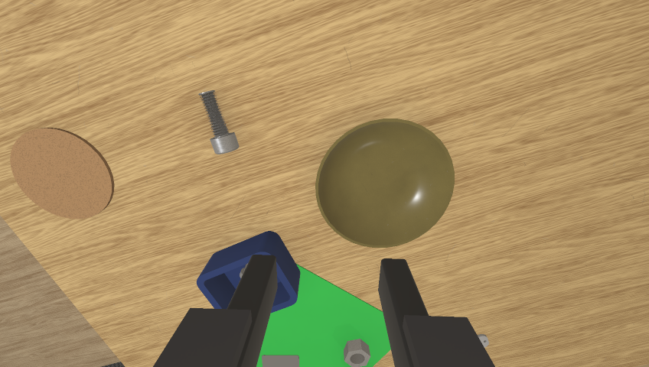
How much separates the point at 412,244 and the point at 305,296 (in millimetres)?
154

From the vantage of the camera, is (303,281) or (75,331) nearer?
(303,281)

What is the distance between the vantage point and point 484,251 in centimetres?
34.3

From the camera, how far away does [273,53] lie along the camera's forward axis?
0.264 meters

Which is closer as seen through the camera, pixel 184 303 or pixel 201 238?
pixel 201 238

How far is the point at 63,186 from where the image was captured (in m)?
0.307

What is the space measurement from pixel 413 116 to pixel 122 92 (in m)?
0.293

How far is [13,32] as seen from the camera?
0.257 m

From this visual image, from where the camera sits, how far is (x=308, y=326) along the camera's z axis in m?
0.384

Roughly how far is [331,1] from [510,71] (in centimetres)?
18.4

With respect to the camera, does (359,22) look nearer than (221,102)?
Yes

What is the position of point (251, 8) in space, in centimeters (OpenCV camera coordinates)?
(-6.6, -15.9, 25.1)

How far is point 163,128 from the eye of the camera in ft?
0.948

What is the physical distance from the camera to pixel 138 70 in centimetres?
26.9

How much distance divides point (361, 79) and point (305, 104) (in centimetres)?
6.0

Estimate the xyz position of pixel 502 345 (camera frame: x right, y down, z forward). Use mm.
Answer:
(256, 233, 400)

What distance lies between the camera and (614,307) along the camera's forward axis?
37.6cm
